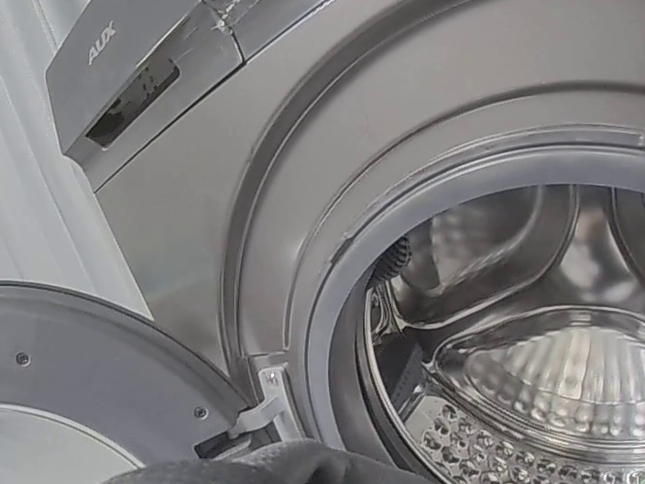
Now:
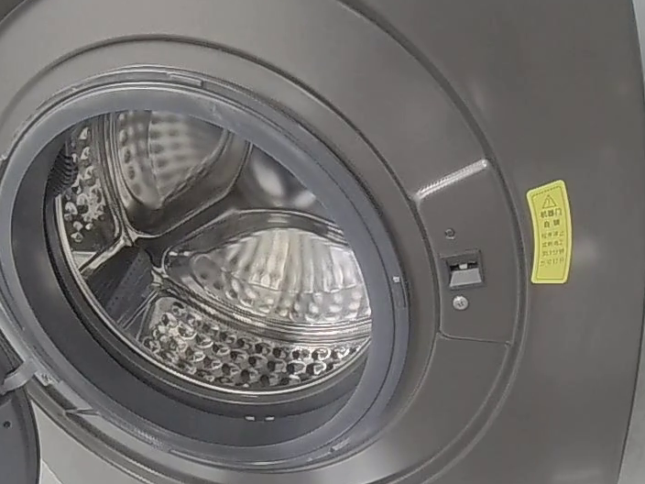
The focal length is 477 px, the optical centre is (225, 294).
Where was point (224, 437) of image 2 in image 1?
out of view
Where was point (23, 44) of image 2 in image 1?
[397, 85]
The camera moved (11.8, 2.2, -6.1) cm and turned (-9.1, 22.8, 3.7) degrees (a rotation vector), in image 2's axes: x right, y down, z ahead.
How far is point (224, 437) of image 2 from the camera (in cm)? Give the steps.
Same point in image 1: out of view, so can't triangulate
Estimated depth ~ 42.1 cm
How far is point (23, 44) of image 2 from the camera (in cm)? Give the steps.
Same point in image 1: (397, 85)
Lens distortion: too large to triangulate
Estimated depth ~ 26.7 cm
